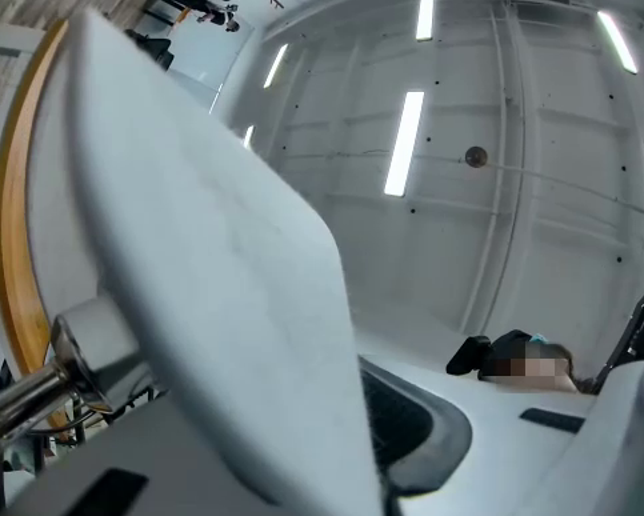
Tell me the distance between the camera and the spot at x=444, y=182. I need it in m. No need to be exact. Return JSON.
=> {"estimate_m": 2.0}
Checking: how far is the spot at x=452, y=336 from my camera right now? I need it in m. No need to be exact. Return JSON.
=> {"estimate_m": 1.7}
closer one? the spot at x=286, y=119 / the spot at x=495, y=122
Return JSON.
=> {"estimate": "spot at x=495, y=122"}
